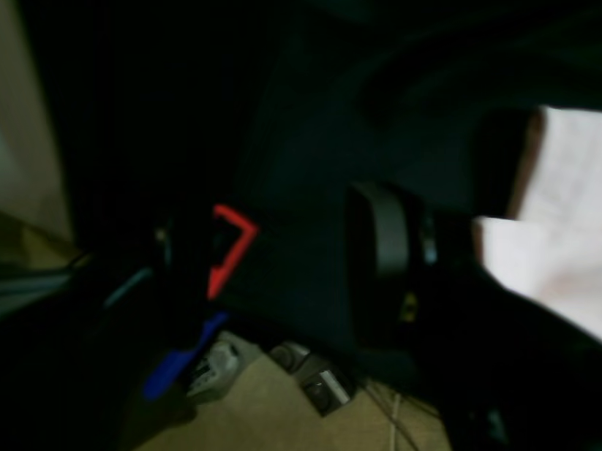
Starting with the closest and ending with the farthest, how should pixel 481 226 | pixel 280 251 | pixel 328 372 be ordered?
1. pixel 481 226
2. pixel 280 251
3. pixel 328 372

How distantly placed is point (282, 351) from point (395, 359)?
82.6 centimetres

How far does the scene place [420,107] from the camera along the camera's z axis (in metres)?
0.218

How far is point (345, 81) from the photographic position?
0.227 metres

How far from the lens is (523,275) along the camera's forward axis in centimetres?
17.9

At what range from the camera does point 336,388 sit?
0.939 metres

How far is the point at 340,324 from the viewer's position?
22.5 centimetres

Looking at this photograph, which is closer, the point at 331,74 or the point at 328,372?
the point at 331,74

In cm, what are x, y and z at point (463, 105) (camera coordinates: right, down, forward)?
(8.5, -6.3, 21.2)

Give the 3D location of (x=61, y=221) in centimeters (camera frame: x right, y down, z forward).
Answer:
(-17.5, -0.3, 28.4)

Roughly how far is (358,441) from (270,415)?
234 mm

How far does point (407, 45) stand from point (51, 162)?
0.259 meters

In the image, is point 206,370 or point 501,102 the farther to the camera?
point 206,370

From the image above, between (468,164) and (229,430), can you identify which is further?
(229,430)

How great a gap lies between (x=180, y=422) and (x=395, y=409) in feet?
1.883

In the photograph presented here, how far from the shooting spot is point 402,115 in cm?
22.0

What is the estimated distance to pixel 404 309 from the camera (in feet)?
0.275

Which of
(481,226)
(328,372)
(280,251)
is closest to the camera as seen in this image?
(481,226)

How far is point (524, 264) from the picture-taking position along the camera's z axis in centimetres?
17.9

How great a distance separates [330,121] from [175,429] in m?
1.148

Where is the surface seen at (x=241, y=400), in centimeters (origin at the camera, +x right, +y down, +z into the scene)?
(-16.0, 47.3, 106.0)

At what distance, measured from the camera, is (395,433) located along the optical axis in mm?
929

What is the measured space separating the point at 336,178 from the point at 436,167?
0.054m
